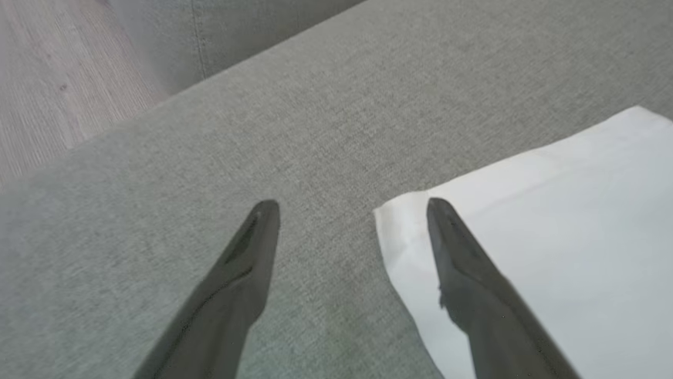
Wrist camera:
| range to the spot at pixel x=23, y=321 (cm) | 14 |
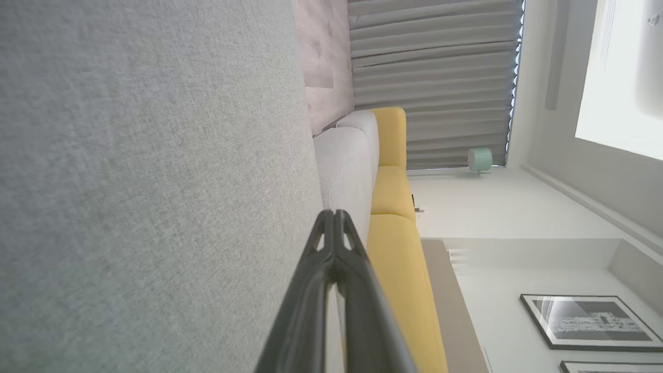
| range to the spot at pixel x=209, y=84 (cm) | 17 |
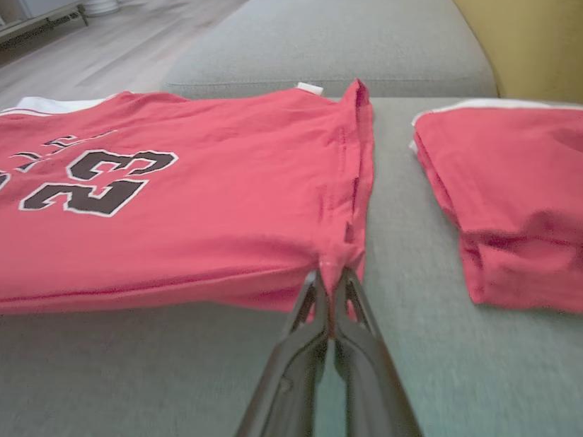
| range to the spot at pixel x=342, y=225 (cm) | 17 |
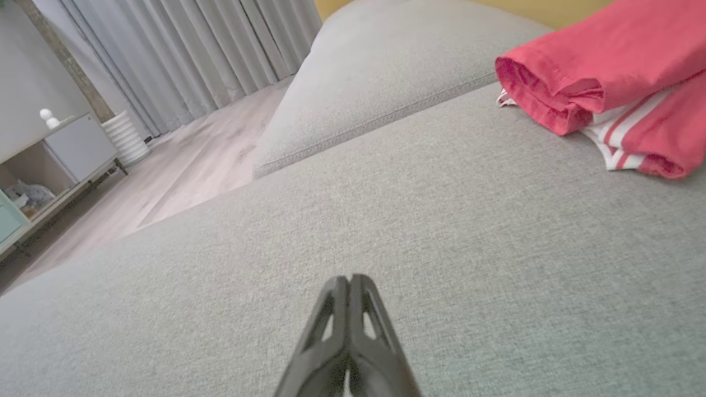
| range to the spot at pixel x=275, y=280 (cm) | 26 |
